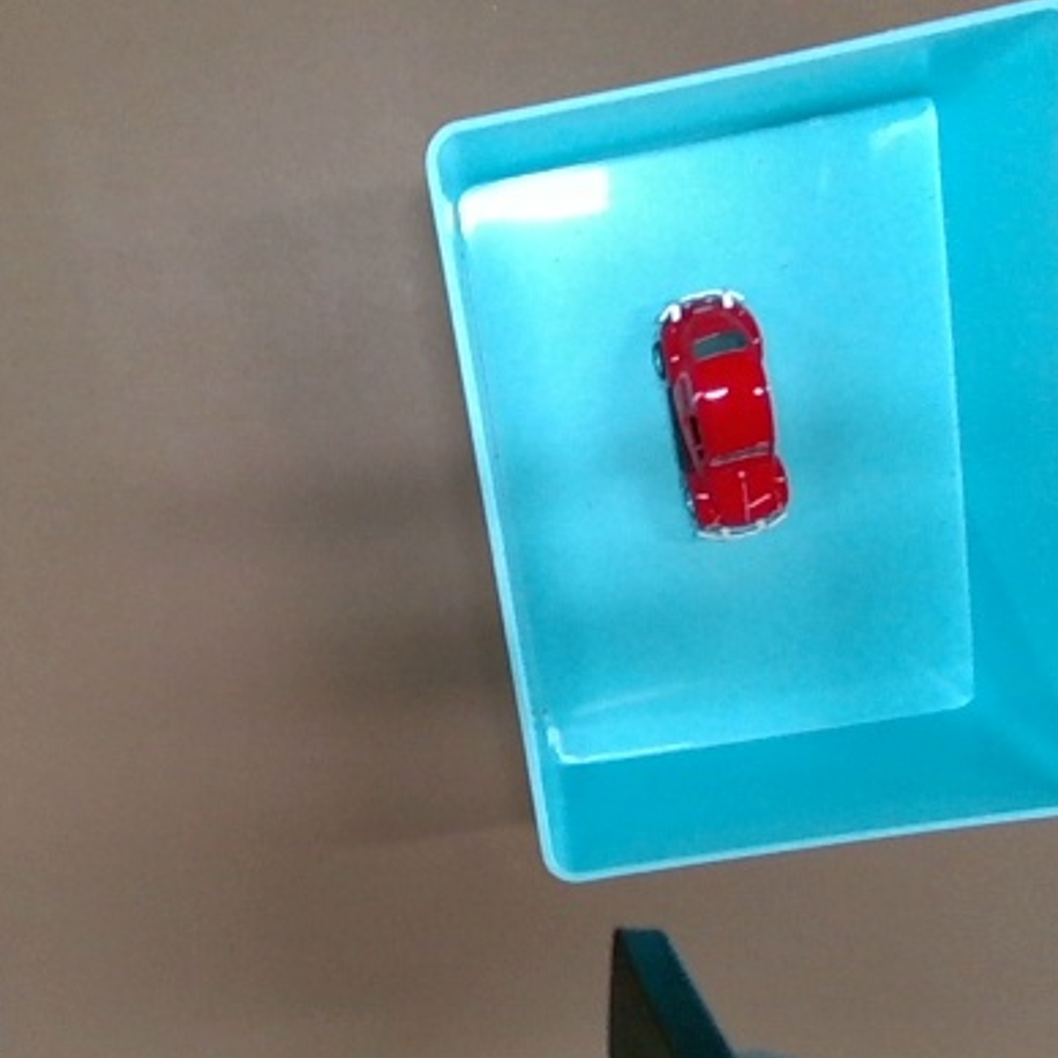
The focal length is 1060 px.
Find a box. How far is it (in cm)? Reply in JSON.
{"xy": [1043, 459], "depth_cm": 44.3}
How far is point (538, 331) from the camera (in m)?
0.509
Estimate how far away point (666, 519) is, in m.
0.526
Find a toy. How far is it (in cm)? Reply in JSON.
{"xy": [721, 415], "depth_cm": 47.3}
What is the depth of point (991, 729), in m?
0.508
